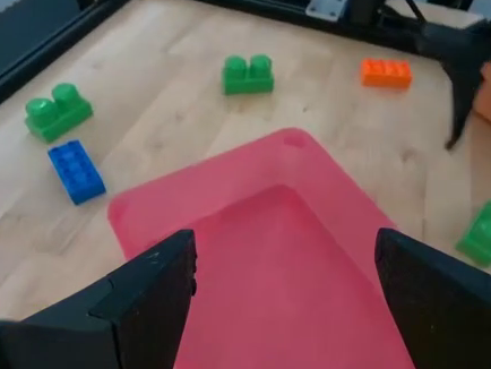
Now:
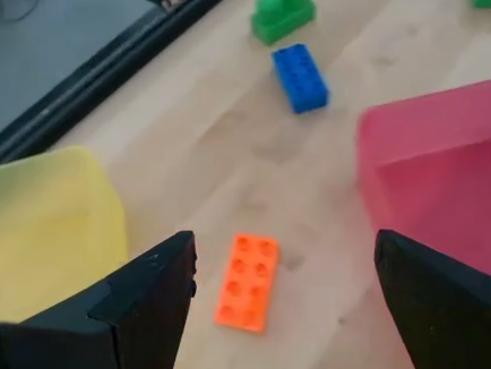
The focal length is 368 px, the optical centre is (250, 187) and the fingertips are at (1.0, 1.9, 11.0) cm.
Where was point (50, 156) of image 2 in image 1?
out of view
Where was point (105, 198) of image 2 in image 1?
out of view
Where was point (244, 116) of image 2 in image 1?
[24, 214]
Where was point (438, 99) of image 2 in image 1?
[188, 173]
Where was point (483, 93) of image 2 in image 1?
[226, 162]
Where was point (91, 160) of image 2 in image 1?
out of view
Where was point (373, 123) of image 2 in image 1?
[130, 204]
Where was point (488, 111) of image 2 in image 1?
[229, 178]
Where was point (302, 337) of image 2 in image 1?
out of view
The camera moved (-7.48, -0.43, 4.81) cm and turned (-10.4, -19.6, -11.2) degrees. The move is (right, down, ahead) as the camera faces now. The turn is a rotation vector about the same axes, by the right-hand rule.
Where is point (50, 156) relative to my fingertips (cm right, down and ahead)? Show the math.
Same point in image 1: out of view, so can't triangulate
Depth ≈ 25.7 cm
Right of the camera = (x - centre x) * depth / focal length = (50 - 250) * 25.7 / 368 = -14.0 cm
Down from the camera = (y - centre y) * depth / focal length = (156 - 187) * 25.7 / 368 = -2.2 cm
From the fingertips = (right, down, depth) - fingertips = (-14.0, -2.2, 25.7) - (1.0, 1.9, 11.0) = (-15.0, -4.1, 14.7) cm
Between the fingers? no
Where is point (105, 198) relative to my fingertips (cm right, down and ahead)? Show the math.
Same point in image 1: out of view, so can't triangulate
Depth ≈ 26.5 cm
Right of the camera = (x - centre x) * depth / focal length = (105 - 250) * 26.5 / 368 = -10.4 cm
Down from the camera = (y - centre y) * depth / focal length = (198 - 187) * 26.5 / 368 = 0.8 cm
From the fingertips = (right, down, depth) - fingertips = (-10.4, 0.8, 26.5) - (1.0, 1.9, 11.0) = (-11.4, -1.1, 15.5) cm
Between the fingers? no
